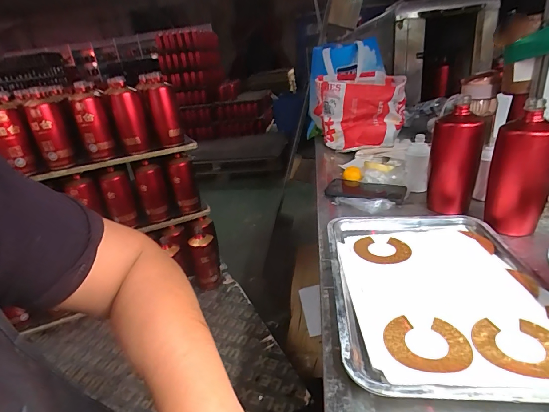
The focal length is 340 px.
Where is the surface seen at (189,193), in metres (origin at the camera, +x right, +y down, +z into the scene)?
(-0.278, -0.041, 1.117)

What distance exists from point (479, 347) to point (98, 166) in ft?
3.26

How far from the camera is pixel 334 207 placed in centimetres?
70.4

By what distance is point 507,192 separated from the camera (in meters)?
0.55

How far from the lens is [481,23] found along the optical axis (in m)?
1.38

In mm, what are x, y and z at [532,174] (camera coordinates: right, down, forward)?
(397, -48, 525)

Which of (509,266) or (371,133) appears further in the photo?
(371,133)

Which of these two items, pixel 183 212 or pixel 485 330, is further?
pixel 183 212

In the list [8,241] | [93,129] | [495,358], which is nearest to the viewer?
[8,241]

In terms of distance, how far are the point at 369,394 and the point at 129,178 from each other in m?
0.95

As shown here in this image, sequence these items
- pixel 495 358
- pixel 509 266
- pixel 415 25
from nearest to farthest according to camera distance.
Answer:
pixel 495 358 < pixel 509 266 < pixel 415 25

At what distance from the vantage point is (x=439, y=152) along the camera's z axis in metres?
0.66

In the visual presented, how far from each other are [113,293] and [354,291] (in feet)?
0.96

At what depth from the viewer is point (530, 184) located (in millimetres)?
534

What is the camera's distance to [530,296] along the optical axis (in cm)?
40.4

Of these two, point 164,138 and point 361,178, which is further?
point 164,138

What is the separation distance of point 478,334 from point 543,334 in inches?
2.54

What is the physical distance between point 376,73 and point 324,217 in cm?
72.6

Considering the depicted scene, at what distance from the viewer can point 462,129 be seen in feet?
1.92

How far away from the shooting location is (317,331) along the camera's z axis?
3.816ft

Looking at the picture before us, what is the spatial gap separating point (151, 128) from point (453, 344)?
0.96m

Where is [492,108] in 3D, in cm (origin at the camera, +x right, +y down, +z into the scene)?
(45.8, -20.4, 71.8)

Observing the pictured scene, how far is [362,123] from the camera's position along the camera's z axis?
1048 millimetres
